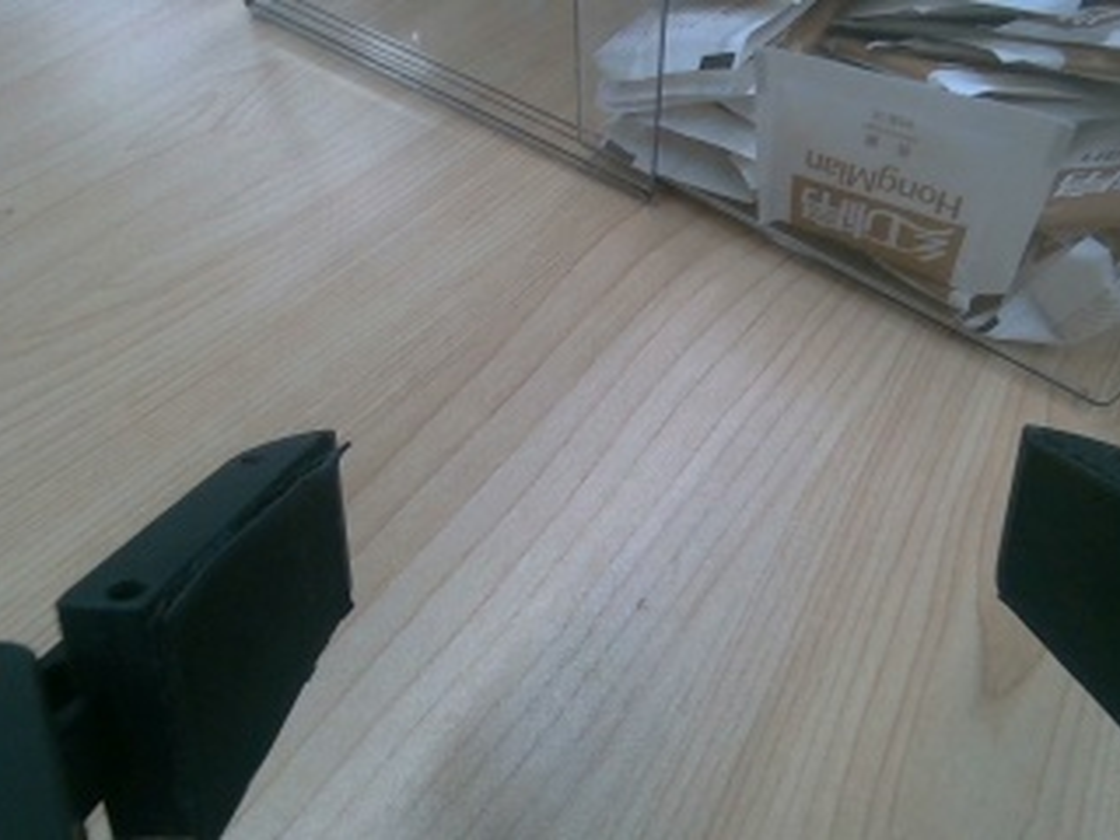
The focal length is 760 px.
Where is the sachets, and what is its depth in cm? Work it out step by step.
Location: (883, 194)
Edge pixels: (759, 142), (1038, 212)
Apparent span = √((1038 - 759)² + (212 - 142)²) = 288 px
Actual span ≈ 6.5 cm
Distance from the camera = focal length · actual span / apparent span = 760 · 6.5 / 288 = 17.2 cm
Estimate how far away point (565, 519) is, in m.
0.17
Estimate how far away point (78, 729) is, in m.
0.06
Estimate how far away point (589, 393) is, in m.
0.18
